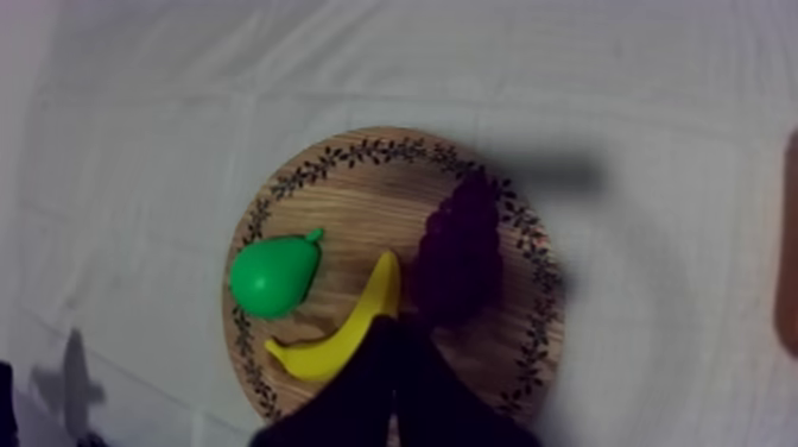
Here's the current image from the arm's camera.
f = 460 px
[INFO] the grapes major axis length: 3.6 in.
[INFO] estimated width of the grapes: 2.4 in.
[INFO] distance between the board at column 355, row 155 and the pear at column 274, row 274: 4.8 in.
